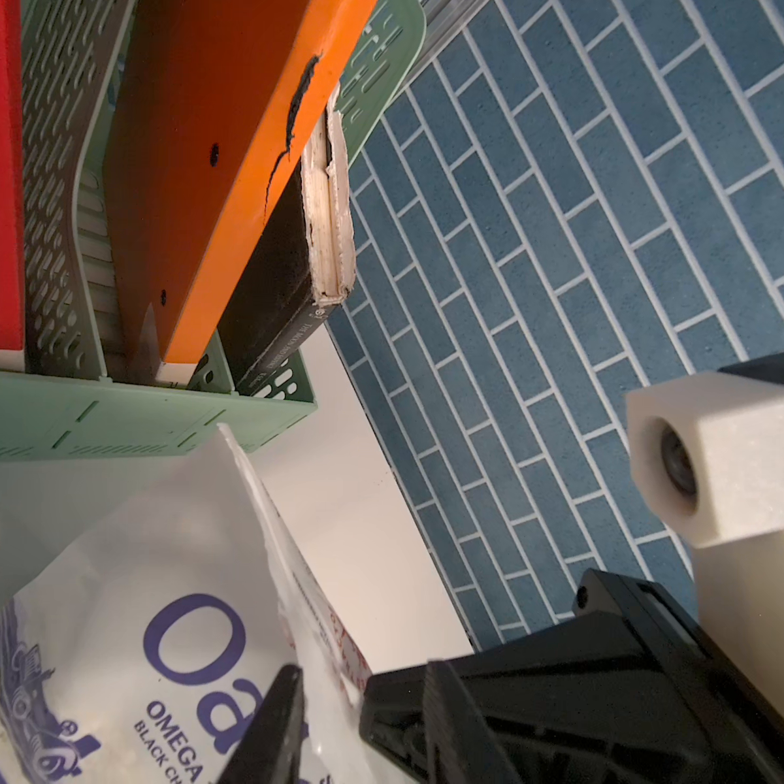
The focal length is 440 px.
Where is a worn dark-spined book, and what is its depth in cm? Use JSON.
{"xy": [298, 279], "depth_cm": 20.5}
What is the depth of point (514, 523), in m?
0.568
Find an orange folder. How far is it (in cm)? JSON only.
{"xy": [202, 216], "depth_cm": 18.5}
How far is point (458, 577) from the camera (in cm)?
62.2
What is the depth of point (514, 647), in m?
0.133
